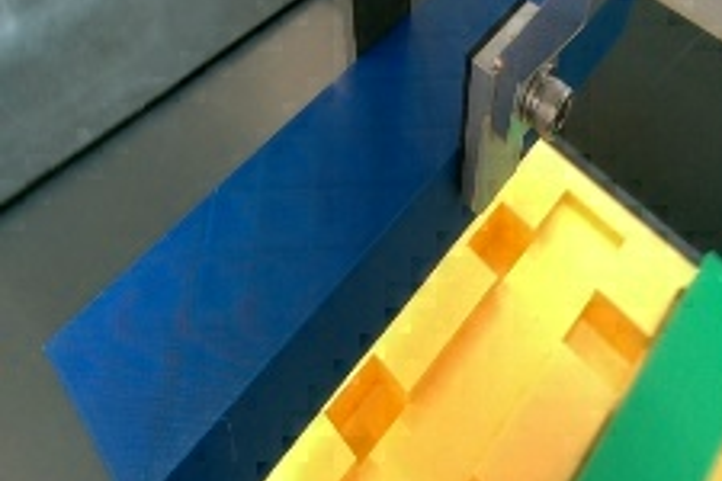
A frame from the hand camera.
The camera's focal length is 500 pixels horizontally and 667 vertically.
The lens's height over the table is 27.9 cm.
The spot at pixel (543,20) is 21.2 cm above the table.
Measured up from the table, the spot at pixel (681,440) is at 7.9 cm.
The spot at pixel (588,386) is 5.2 cm above the table.
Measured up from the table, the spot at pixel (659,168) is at 2.5 cm.
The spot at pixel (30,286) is 0.0 cm above the table.
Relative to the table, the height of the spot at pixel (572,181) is 5.2 cm.
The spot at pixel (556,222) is 4.4 cm above the table.
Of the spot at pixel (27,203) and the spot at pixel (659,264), the spot at pixel (27,203) is lower.
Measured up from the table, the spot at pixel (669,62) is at 7.5 cm.
